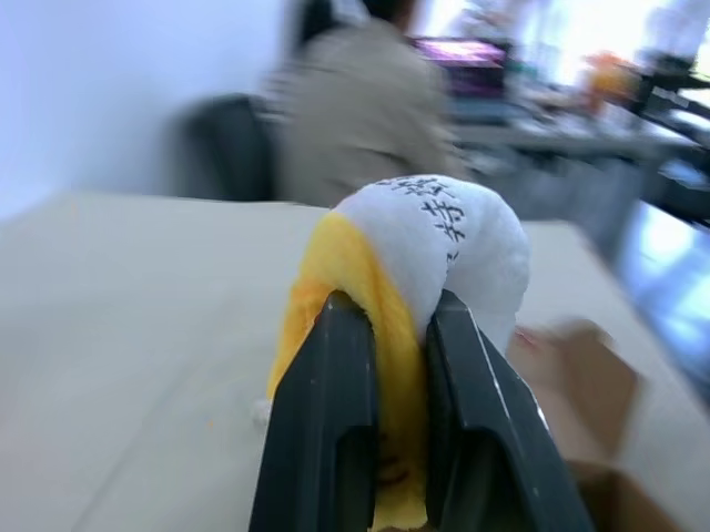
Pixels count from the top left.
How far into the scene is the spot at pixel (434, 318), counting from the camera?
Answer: Roughly 7.5 centimeters.
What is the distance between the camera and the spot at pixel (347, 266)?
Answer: Roughly 7.7 centimeters.
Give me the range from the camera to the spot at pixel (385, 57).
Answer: Roughly 85.8 centimeters.
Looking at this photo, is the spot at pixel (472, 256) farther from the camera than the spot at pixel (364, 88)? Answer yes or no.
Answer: No.
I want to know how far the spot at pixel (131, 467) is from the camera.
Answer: Roughly 28.5 centimeters.
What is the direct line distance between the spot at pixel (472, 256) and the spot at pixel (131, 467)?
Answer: Roughly 28.8 centimeters.
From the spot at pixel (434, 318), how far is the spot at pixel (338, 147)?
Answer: Roughly 88.9 centimeters.
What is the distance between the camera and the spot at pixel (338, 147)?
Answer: Roughly 92.3 centimeters.
